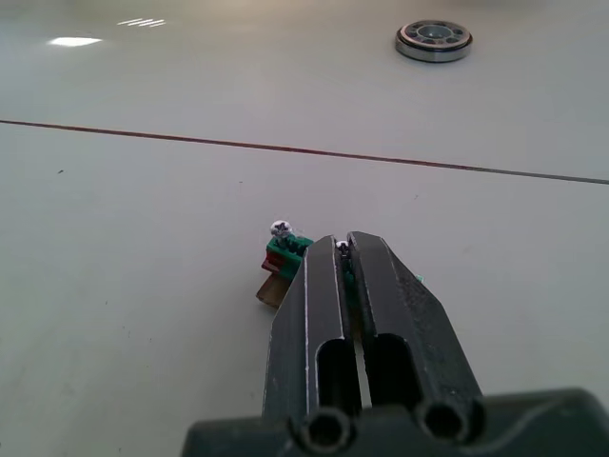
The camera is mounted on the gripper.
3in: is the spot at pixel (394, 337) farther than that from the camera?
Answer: no
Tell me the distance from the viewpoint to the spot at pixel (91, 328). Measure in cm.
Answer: 11.1cm.
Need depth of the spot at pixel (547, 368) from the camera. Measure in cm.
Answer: Looks like 10.6cm.
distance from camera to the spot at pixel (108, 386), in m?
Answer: Its depth is about 0.101m.
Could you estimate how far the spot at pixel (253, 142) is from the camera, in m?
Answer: Looks like 0.174m.
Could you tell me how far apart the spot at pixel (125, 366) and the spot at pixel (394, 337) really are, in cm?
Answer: I'd say 8.2cm.
